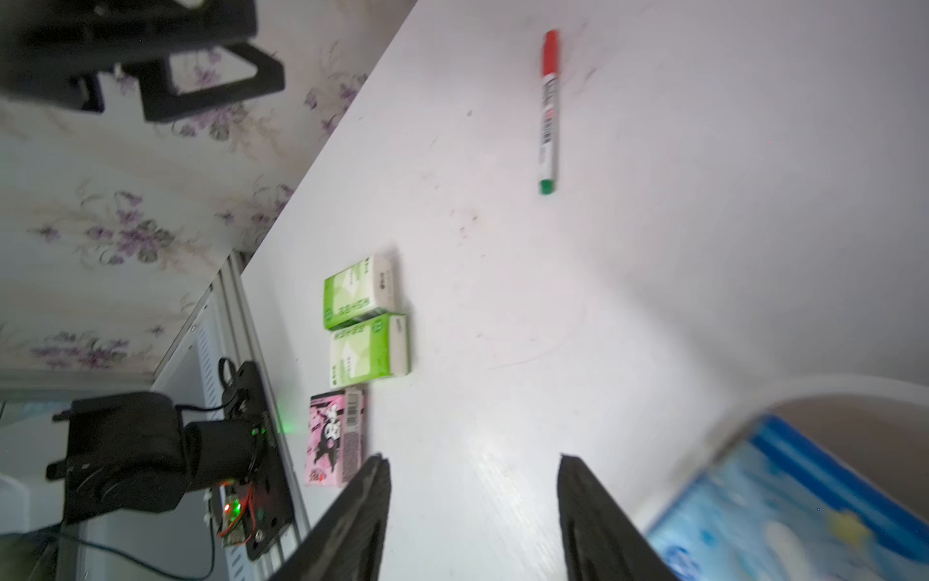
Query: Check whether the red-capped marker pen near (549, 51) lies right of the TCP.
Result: Yes.
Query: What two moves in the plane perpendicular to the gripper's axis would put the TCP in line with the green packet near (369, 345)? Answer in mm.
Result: The alignment correction needed for the green packet near (369, 345) in the end effector's frame is 83 millimetres to the left and 77 millimetres down.
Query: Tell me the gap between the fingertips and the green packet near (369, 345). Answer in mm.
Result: Close to 201 millimetres.
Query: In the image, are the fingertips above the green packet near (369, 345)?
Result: No.
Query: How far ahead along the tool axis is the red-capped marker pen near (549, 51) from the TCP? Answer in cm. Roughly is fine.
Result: Roughly 26 centimetres.
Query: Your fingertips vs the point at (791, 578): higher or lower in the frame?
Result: In the frame, the fingertips appear higher than the point at (791, 578).
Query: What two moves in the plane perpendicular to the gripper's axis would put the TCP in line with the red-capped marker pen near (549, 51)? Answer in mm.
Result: Move 69 millimetres to the right and 132 millimetres up.
